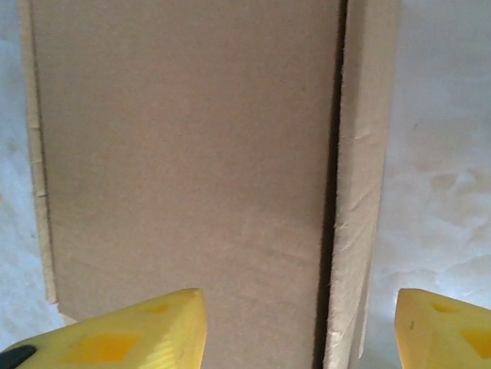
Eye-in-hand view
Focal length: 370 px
the brown corrugated-cardboard box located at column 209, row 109 offset left or right of the fingertips:
Left by 30mm.
hand-cam up/down offset from the gripper's centerline to the brown corrugated-cardboard box:
Up by 36mm.
forward gap from the fingertips along the tool axis to the brown corrugated-cardboard box:
50mm.
